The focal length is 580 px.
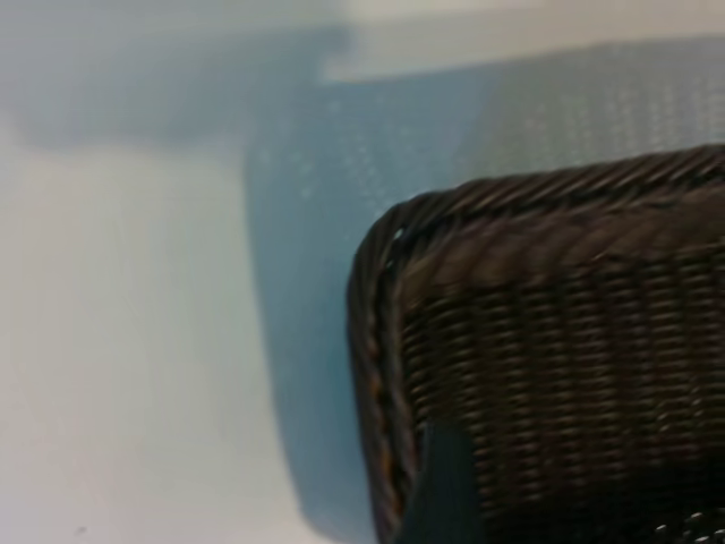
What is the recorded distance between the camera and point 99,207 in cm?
25.8

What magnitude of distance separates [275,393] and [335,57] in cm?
16.0

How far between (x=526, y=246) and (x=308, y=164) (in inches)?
4.16

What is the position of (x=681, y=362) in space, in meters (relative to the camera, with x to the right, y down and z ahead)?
(0.156, 0.053, 0.295)

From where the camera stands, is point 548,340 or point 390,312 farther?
point 548,340

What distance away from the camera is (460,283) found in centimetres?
27.0

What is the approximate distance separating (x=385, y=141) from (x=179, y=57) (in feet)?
0.327

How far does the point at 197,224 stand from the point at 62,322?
71mm

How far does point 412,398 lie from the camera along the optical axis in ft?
0.886

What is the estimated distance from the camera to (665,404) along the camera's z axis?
29.5 centimetres

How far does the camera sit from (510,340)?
277 mm

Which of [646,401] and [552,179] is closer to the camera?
[552,179]

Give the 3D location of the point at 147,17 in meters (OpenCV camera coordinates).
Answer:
(-0.097, -0.105, 0.258)

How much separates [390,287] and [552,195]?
0.065 meters

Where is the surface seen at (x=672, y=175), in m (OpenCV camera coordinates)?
(0.106, -0.029, 0.207)

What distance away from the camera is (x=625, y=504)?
0.292 meters

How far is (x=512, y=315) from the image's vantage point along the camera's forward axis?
0.909ft

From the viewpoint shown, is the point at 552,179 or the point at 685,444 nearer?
the point at 552,179

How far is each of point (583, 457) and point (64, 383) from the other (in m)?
0.243

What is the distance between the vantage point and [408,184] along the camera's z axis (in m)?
0.282

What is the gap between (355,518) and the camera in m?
0.285
